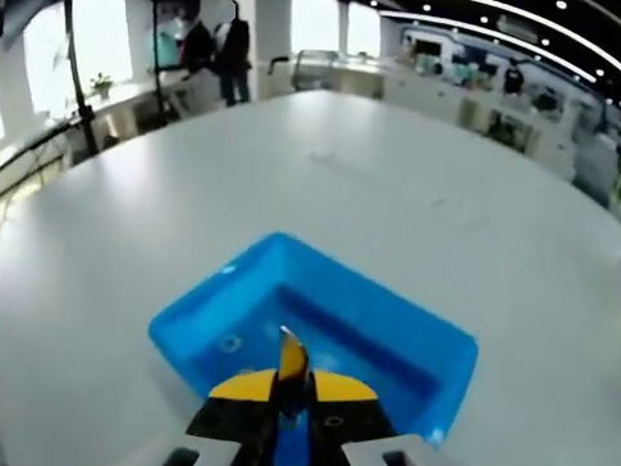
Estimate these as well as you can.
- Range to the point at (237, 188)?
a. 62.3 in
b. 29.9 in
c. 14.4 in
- c.
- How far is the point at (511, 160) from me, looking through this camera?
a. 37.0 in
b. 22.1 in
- b.
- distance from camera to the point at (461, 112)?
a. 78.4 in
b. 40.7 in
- a.
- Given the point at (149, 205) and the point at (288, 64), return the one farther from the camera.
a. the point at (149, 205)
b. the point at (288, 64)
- b.
